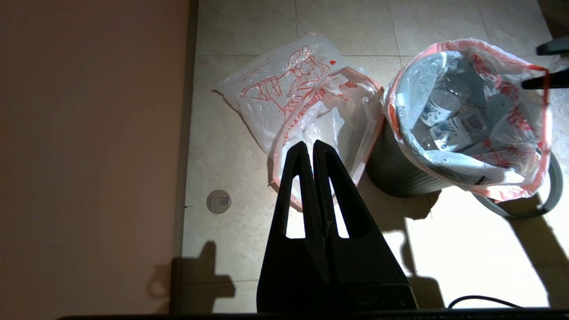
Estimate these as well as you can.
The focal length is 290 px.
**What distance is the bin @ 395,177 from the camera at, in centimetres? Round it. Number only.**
65

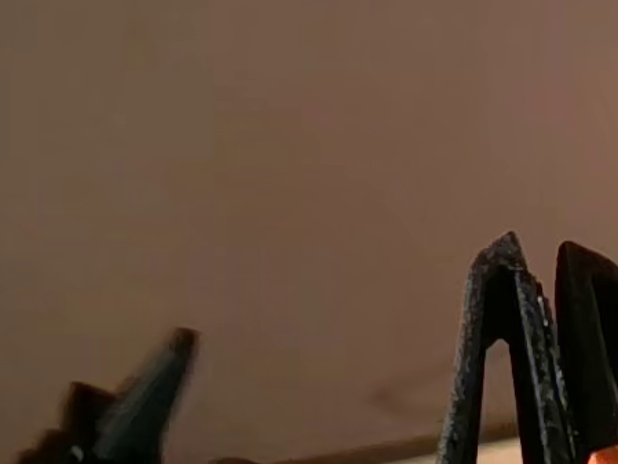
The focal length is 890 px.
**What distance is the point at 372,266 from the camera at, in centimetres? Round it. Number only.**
74

